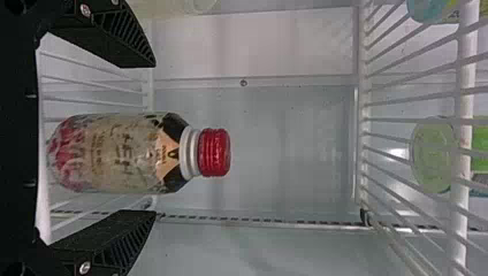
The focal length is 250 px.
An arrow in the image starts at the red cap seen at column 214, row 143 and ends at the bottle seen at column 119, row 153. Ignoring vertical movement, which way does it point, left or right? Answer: left
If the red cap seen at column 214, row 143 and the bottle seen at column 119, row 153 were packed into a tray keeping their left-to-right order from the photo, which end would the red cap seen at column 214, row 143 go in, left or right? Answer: right
